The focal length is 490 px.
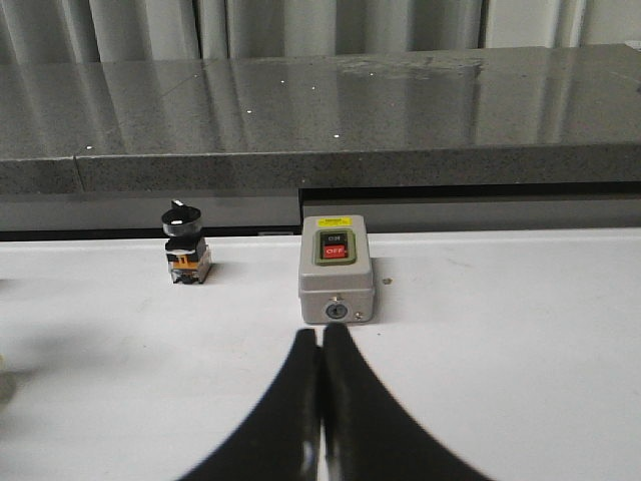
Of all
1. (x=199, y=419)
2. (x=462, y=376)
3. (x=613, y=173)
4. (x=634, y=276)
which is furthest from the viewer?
(x=613, y=173)

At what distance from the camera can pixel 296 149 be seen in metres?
0.496

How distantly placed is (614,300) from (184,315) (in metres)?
0.360

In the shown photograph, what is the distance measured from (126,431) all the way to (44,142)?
366 mm

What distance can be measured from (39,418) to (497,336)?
0.328 m

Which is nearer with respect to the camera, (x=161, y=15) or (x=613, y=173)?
(x=613, y=173)

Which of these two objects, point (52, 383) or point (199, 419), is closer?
point (199, 419)

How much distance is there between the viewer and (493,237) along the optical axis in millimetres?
515

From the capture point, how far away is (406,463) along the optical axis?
6.3 centimetres

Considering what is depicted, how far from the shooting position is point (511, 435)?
30.1 cm

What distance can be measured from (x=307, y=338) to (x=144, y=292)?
1.260ft

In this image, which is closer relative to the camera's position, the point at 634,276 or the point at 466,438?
the point at 466,438

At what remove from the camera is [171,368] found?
0.365 metres

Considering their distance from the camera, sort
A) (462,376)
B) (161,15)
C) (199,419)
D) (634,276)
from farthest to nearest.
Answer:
1. (161,15)
2. (634,276)
3. (462,376)
4. (199,419)

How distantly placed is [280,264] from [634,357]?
0.299 m

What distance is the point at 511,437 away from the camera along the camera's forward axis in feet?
0.982

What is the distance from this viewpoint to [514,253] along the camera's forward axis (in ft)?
1.598

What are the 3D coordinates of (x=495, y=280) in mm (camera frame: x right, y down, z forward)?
(161, 46, 447)

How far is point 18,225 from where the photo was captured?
553 millimetres

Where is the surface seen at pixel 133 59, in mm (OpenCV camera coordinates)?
(-393, -363, 1066)

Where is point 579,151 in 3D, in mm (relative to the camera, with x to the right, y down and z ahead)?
(248, -73, 471)

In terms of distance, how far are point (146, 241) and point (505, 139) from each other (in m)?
0.389

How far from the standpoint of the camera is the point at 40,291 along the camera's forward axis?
46.3cm
